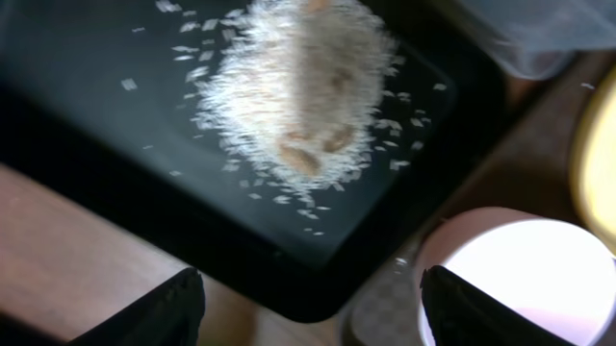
Determine the vertical component, in the gripper camera image, of the black tray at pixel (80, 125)'s offset from the gripper's pointing line. Roughly is fine.
I'd say 14 millimetres up.

Please say whether the black tray lies to the right of the robot's hand.
No.

Along the direction of approach, how far does the black tray lie ahead of the tips? Roughly is fine.
I'd say 116 millimetres.

